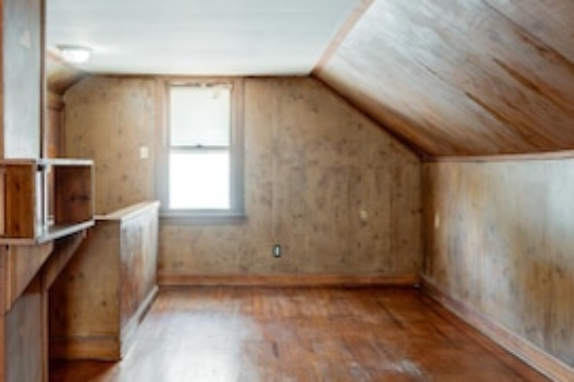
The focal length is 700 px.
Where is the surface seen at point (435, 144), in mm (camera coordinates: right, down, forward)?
(1342, -425, 6443)

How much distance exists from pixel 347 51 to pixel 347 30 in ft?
1.92

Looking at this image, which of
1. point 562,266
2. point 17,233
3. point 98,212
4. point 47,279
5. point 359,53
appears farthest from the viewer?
point 98,212

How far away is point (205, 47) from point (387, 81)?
1.49 m

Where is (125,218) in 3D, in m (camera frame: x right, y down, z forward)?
(-1.22, 0.20, 5.25)

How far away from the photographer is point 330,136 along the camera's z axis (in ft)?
24.8

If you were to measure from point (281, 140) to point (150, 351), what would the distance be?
3.19 metres

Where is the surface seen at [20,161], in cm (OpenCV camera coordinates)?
(-113, -13, 293)

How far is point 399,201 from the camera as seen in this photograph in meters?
7.58

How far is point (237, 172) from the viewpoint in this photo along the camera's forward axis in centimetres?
751

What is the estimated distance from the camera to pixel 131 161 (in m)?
7.49

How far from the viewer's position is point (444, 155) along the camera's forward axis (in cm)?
661

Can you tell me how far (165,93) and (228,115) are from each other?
71 centimetres

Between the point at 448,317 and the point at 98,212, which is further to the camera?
the point at 98,212

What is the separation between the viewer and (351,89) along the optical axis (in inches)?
264

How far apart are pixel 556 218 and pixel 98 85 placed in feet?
16.2

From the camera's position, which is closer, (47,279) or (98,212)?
(47,279)

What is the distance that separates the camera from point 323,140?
7543 mm

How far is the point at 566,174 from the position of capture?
4244 mm

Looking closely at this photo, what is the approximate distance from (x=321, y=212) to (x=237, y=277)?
114cm

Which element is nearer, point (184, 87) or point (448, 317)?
point (448, 317)

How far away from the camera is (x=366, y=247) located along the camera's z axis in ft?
24.8

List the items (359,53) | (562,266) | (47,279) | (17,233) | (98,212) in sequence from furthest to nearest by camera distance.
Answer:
(98,212) → (359,53) → (562,266) → (47,279) → (17,233)
